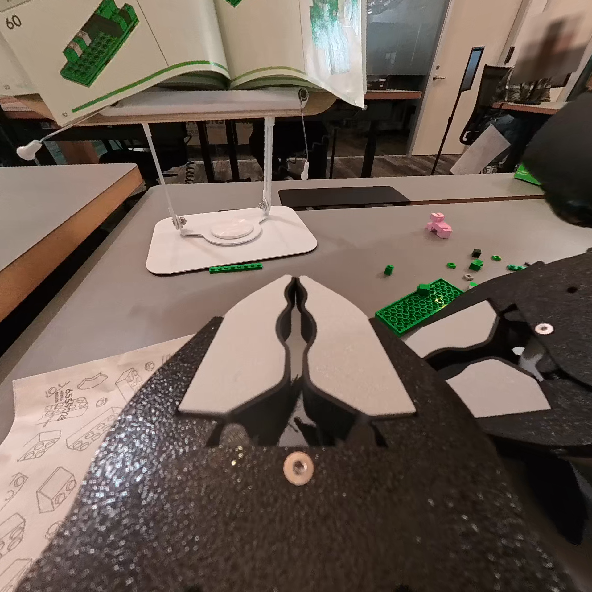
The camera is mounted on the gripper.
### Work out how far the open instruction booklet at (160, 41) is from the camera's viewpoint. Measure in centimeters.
Approx. 18.8 centimeters.

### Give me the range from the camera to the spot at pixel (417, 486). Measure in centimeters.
Approx. 4.7 centimeters.

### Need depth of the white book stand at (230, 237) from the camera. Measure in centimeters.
Approx. 35.0 centimeters.

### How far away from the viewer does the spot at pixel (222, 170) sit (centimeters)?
Approx. 319.7 centimeters.

